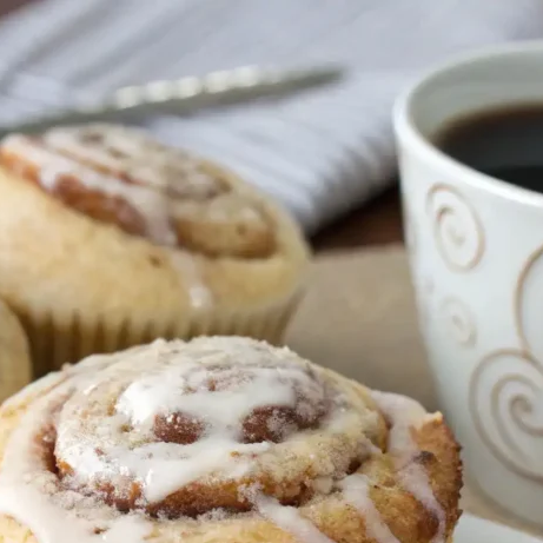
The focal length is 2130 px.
(1) Who's closer to the camera, the cinnamon roll muffin at (x=206, y=541) or the pleated paper cup liner at (x=136, y=332)?
Solution: the cinnamon roll muffin
(2) For this image, determine the depth of the silver knife at (x=105, y=110).
Solution: 54.6 centimeters
